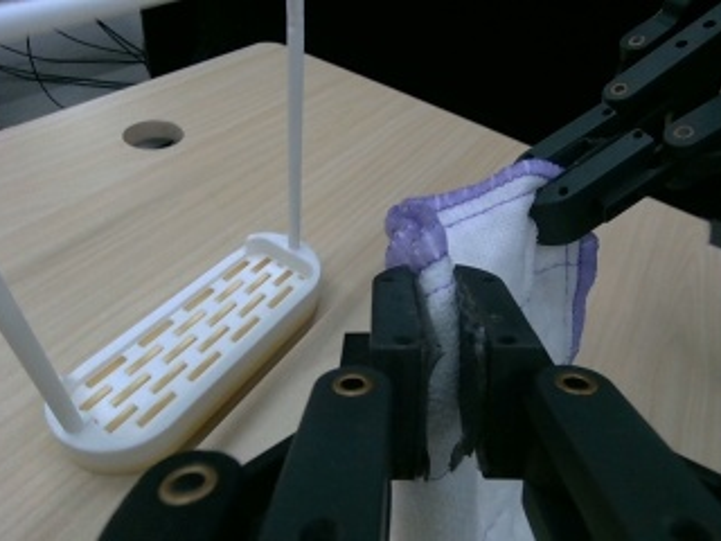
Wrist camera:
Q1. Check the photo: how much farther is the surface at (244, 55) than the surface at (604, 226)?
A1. about 15.8 centimeters

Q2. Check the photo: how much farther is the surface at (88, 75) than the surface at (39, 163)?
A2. about 129.7 centimeters

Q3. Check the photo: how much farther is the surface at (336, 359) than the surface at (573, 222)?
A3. about 15.2 centimeters

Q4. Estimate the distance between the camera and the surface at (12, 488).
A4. about 22.6 centimeters

